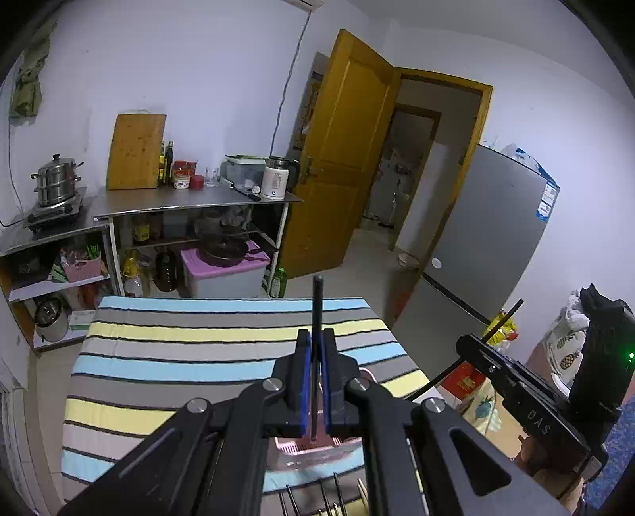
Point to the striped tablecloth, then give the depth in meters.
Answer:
(178,357), 0.390 meters

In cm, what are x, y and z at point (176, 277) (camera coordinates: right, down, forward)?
(-92.6, 3.0, 146.5)

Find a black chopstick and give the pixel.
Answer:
(318, 301)

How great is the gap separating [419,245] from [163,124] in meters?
2.945

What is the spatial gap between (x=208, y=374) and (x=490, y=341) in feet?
4.767

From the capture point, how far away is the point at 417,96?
2.353m

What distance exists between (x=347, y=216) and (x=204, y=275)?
1.301m

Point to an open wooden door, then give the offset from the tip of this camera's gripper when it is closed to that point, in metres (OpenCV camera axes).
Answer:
(341, 158), offset (0.194, -0.861, 1.495)

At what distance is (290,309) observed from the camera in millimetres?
620

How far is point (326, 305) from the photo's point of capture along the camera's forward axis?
0.673 m

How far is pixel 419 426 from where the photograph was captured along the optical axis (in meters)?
0.062

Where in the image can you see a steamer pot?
(55, 181)

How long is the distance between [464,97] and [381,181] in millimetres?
1925

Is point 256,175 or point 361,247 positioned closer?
point 256,175

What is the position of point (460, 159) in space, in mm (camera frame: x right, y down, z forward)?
(1671, -1296, 2218)

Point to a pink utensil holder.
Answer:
[293, 448]

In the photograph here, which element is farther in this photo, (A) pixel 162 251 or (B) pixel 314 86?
(B) pixel 314 86

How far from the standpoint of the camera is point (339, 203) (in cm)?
188.8

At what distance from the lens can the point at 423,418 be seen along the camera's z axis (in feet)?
0.197

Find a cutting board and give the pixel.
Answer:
[137,151]

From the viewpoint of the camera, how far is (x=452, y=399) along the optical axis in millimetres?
1250

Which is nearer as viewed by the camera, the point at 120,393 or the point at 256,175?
the point at 120,393

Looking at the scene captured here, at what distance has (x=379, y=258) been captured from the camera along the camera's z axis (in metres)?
2.860
